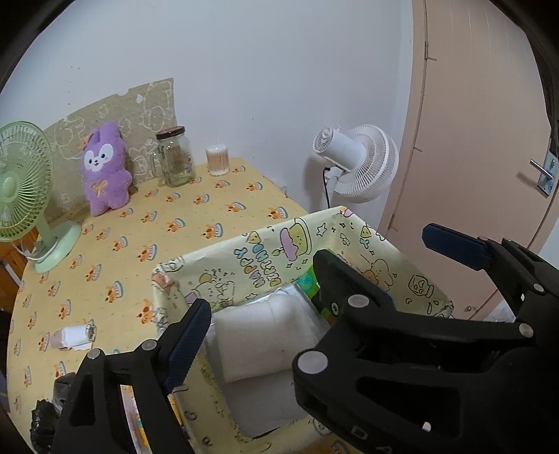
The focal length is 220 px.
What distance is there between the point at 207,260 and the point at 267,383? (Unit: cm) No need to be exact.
12
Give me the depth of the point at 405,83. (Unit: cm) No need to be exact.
70
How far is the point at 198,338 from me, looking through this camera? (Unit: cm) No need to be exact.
9
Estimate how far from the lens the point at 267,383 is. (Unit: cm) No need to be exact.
16
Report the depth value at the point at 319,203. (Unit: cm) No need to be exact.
94
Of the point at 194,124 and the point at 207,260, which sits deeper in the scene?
point at 194,124
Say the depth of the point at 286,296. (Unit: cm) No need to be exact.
21
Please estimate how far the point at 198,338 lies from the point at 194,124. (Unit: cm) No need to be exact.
59
